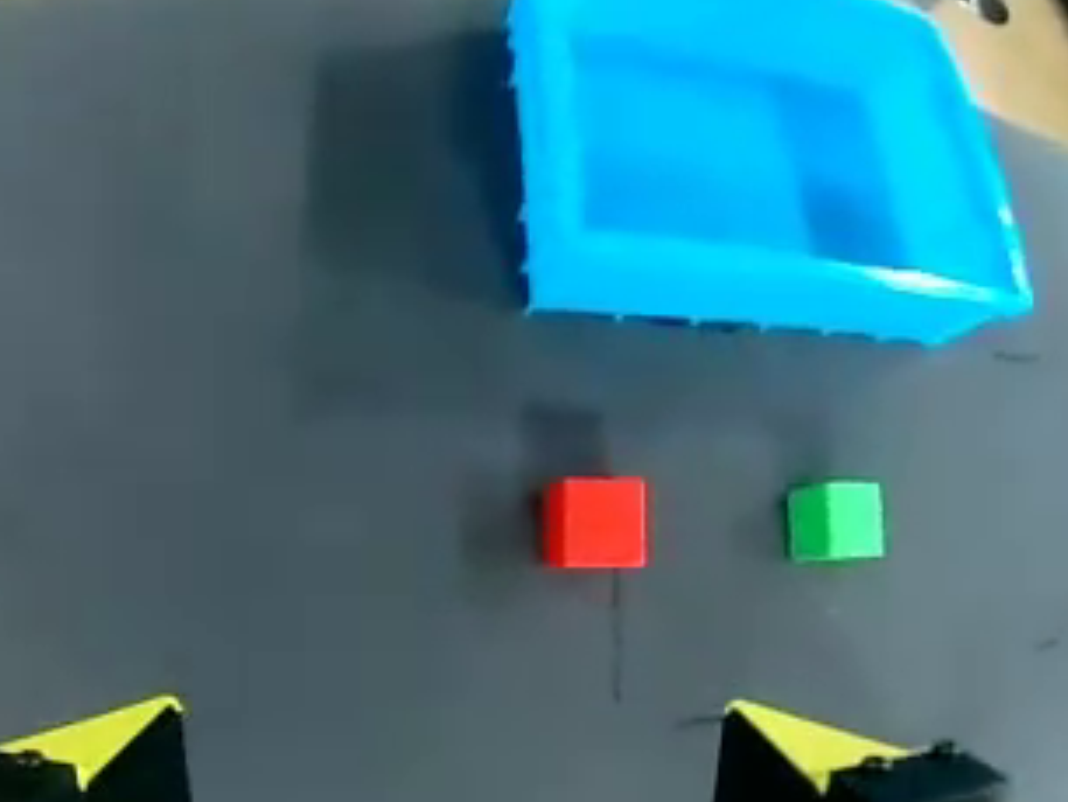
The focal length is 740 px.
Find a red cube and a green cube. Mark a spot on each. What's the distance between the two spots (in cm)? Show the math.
Red cube: at (593, 516), depth ≈ 24.6 cm
Green cube: at (831, 516), depth ≈ 25.6 cm
Gap in the image plane ≈ 9.8 cm
Depth gap = 25.6 - 24.6 = 1.0 cm
Total distance = √(gap in the image plane² + depth gap²) = √(9.8² + 1.0²) = 9.9 cm
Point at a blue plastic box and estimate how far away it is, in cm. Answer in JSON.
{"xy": [754, 145], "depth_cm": 31.7}
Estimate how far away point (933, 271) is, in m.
0.301
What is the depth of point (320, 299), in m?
0.277
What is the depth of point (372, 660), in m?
0.250
